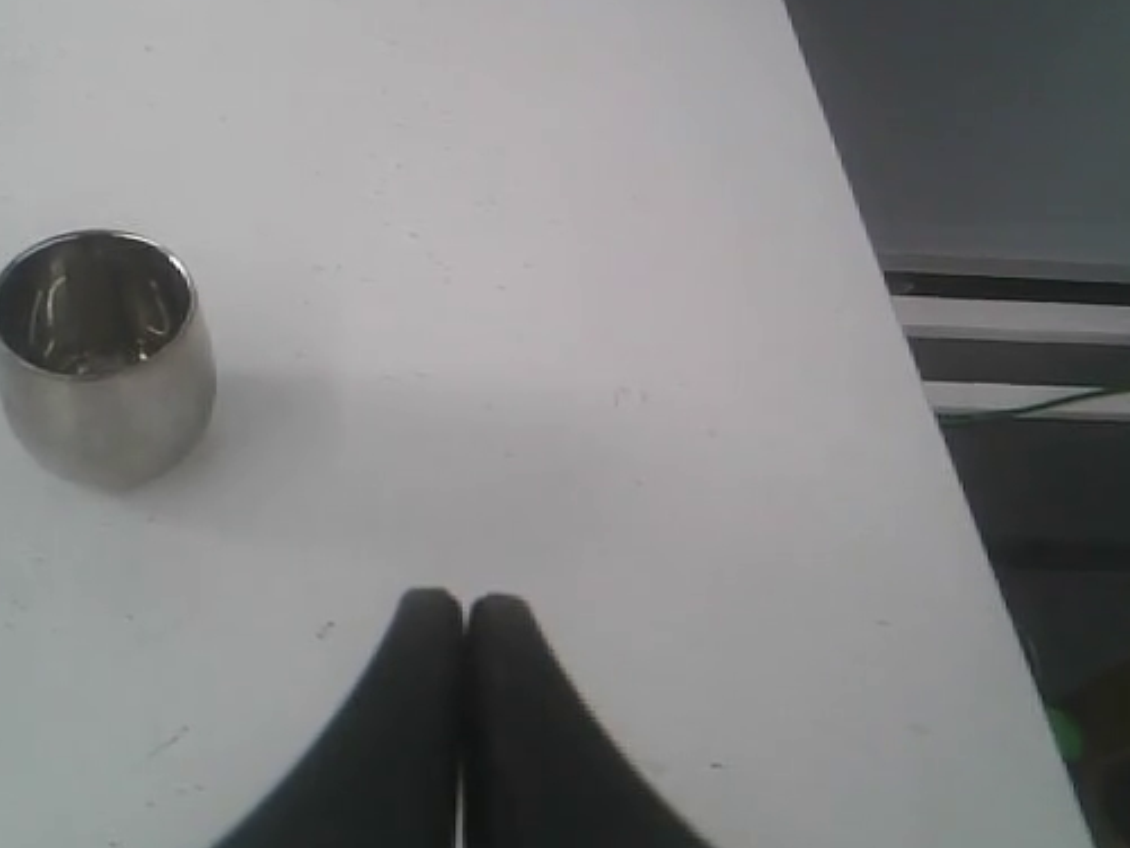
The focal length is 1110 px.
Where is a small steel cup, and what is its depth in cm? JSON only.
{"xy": [95, 321], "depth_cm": 41.6}
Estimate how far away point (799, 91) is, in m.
0.618
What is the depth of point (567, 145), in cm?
57.0
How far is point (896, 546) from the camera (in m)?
0.441
